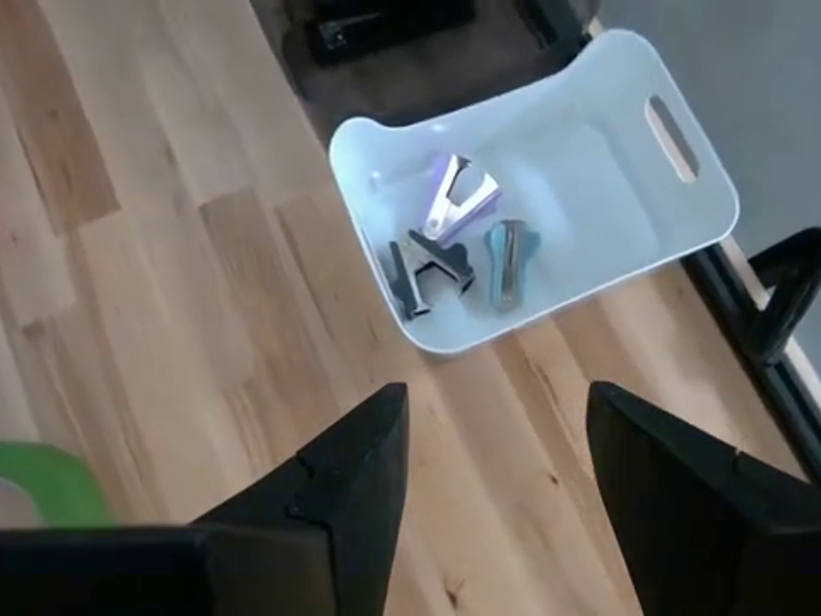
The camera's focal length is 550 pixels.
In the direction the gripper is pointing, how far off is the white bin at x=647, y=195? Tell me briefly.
The white bin at x=647, y=195: 0.274 m.
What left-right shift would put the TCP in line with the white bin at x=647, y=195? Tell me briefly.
0.118 m to the right, more or less.
